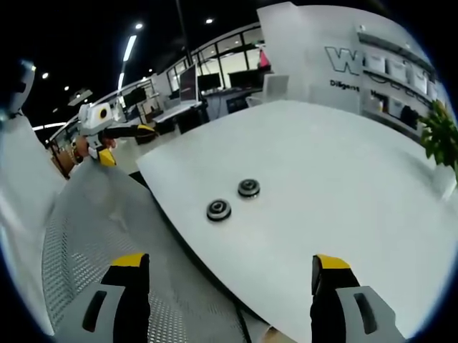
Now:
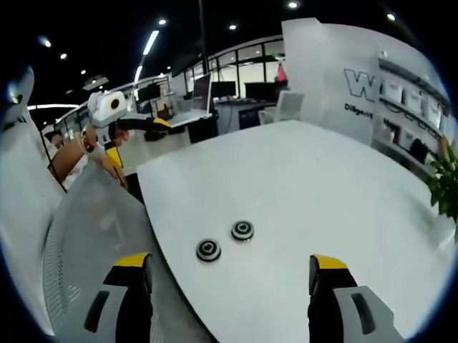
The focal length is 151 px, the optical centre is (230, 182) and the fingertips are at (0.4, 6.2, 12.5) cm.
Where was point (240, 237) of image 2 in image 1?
[247, 194]
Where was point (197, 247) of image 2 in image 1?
[207, 208]
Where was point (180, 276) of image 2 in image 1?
[192, 240]
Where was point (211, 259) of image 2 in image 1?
[222, 217]
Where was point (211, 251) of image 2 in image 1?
[221, 210]
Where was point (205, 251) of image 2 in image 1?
[215, 209]
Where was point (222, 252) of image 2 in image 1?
[232, 210]
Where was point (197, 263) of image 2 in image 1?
[208, 223]
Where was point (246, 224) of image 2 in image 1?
[251, 181]
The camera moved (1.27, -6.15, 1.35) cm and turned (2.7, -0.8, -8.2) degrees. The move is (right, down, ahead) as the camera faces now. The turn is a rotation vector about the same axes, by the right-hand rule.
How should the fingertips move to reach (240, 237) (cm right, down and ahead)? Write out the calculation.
In image 1: (247, 194)
Lens distortion: too large to triangulate
Depth ~ 25.9 cm
Right of the camera ~ 1.7 cm
Down from the camera ~ 9.9 cm
Offset = (right, down, depth) - fingertips = (1.7, 9.9, 25.9) - (0.4, 6.2, 12.5) = (1.3, 3.7, 13.4) cm
Is that point where the fingertips would close? no
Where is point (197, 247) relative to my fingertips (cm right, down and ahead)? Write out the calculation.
In image 1: (207, 208)
Lens distortion: too large to triangulate
Depth ~ 24.4 cm
Right of the camera ~ -5.8 cm
Down from the camera ~ 11.4 cm
Offset = (right, down, depth) - fingertips = (-5.8, 11.4, 24.4) - (0.4, 6.2, 12.5) = (-6.2, 5.2, 11.9) cm
Is that point where the fingertips would close? no
